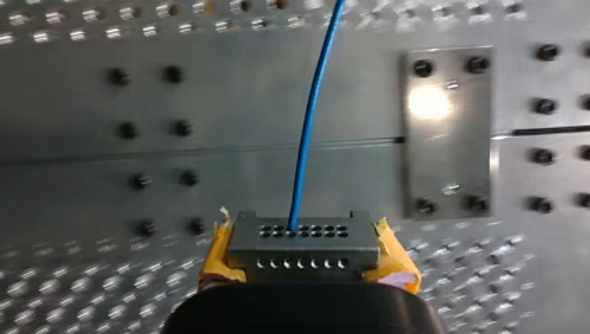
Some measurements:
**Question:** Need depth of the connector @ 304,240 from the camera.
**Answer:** 11.6 cm

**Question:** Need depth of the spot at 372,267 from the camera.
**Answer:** 11.4 cm

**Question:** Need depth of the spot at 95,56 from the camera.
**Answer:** 23.3 cm

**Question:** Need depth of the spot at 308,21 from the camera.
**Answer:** 23.1 cm

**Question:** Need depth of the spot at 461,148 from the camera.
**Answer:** 24.5 cm

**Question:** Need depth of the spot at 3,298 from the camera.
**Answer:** 26.4 cm

